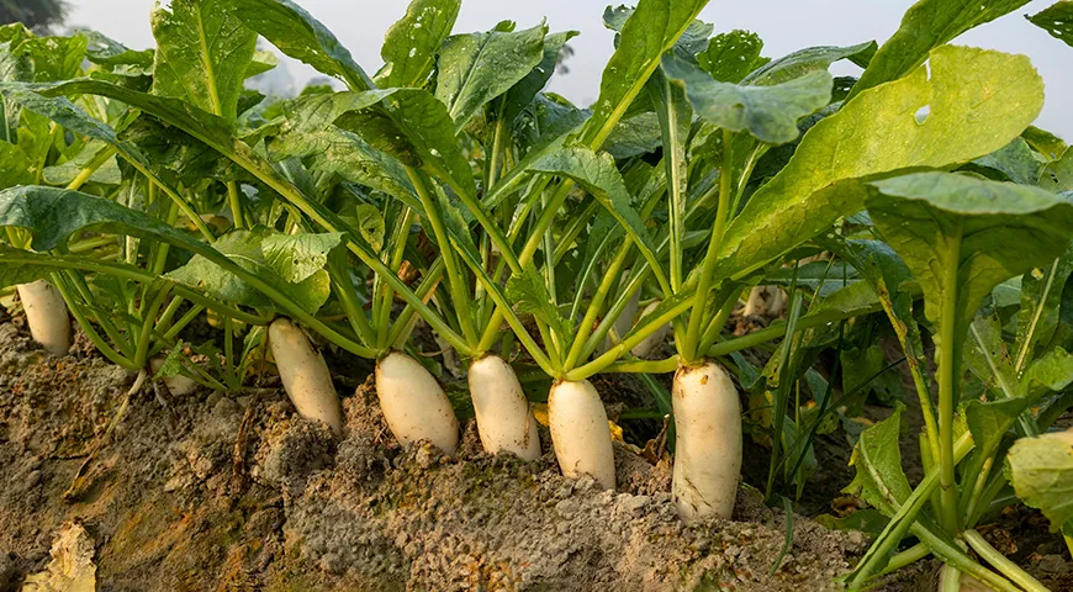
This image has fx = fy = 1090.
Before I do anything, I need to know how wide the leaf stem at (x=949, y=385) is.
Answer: 0.5 inches
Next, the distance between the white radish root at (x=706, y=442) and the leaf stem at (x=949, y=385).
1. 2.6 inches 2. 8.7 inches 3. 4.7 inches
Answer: 2
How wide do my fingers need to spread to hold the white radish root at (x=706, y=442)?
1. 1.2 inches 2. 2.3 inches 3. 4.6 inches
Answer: 2
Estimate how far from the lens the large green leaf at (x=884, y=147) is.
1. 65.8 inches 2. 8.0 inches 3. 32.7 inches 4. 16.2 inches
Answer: 3
